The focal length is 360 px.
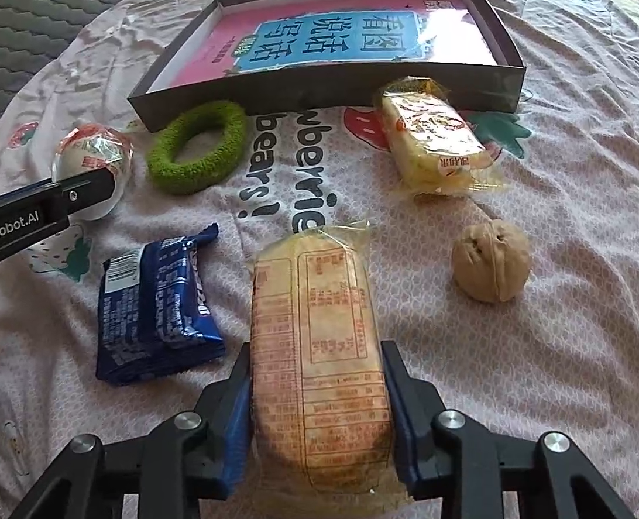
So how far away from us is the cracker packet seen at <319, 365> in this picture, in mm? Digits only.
96

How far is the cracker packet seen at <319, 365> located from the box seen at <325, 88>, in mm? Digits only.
196

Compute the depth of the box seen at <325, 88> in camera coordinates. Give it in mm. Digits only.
227

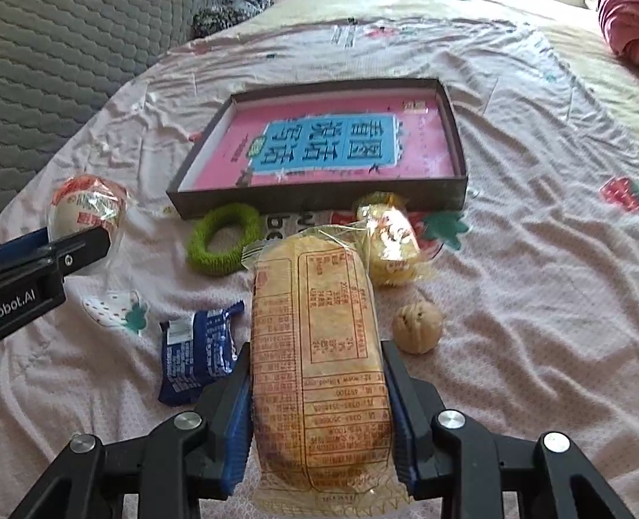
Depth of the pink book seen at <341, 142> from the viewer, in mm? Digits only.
408

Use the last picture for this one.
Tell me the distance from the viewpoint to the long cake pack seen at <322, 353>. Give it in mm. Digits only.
99

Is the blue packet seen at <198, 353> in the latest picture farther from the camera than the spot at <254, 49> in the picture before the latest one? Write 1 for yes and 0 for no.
0

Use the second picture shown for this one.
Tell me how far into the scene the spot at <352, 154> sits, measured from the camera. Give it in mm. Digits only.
389

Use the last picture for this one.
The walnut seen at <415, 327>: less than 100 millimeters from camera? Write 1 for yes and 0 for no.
0

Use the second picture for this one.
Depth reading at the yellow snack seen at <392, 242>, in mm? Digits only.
263

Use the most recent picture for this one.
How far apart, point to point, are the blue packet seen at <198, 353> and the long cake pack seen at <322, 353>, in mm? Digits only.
162

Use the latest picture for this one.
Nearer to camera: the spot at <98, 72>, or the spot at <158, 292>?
spot at <158, 292>

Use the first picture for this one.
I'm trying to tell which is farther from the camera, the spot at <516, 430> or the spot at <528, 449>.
spot at <516, 430>

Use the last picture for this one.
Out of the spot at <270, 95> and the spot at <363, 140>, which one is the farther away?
spot at <270, 95>

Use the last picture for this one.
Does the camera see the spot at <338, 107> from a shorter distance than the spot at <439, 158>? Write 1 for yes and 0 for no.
0

